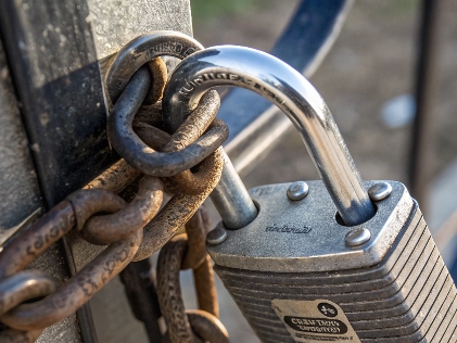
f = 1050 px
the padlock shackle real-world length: 4.7cm.
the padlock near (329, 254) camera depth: 21.5cm.
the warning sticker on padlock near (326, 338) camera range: 23.6cm.
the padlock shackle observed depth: 20.5cm.
